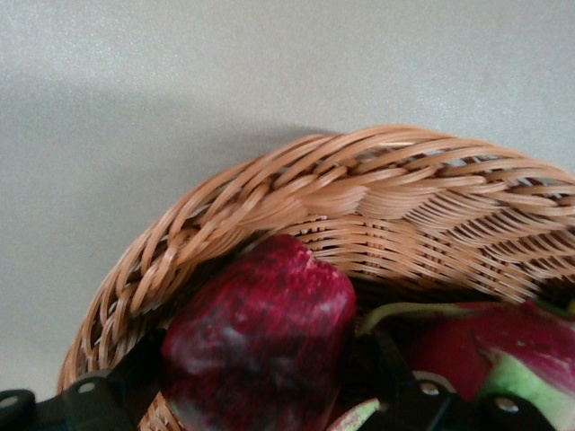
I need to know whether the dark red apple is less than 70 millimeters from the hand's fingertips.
Yes

